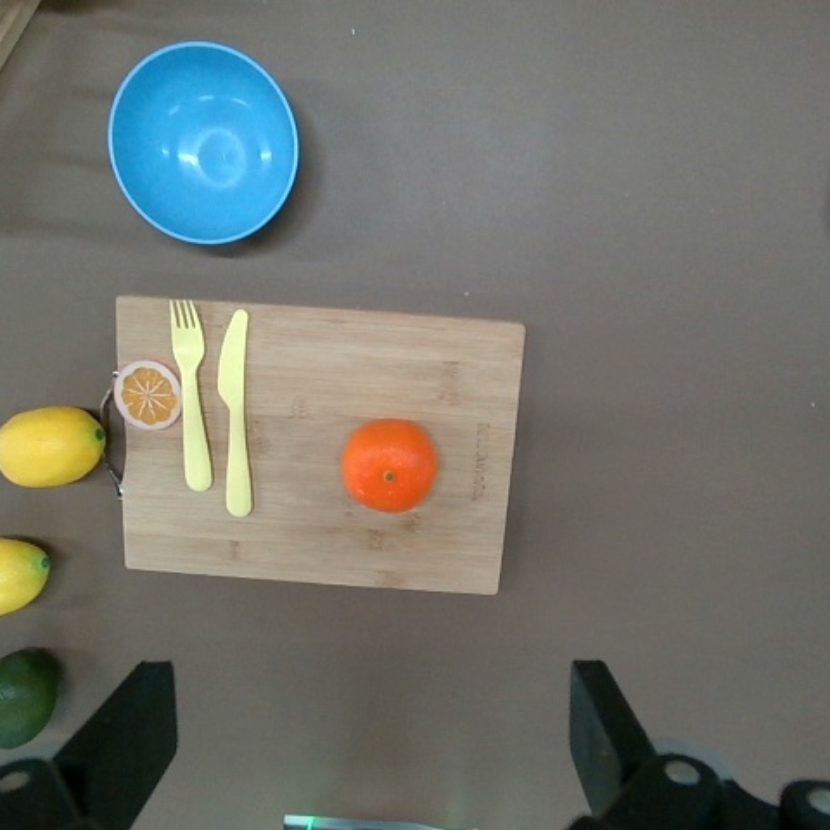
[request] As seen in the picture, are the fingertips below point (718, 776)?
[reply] no
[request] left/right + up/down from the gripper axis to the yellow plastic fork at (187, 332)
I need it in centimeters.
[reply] left 17.5 cm, up 10.1 cm
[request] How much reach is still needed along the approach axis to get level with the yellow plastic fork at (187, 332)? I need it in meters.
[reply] 0.385 m
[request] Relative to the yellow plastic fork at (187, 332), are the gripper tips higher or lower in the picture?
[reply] lower
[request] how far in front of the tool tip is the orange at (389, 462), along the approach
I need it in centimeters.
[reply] 34.6 cm
